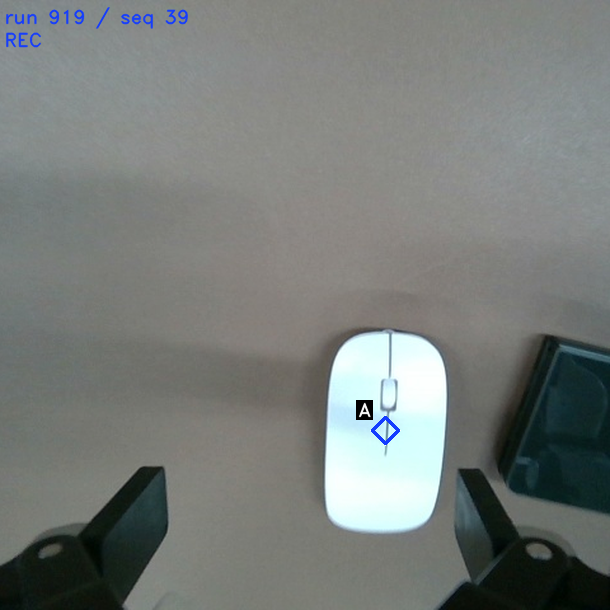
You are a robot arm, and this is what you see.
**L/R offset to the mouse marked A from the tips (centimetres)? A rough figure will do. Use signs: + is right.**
+3

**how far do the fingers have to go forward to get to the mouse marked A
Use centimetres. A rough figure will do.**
6

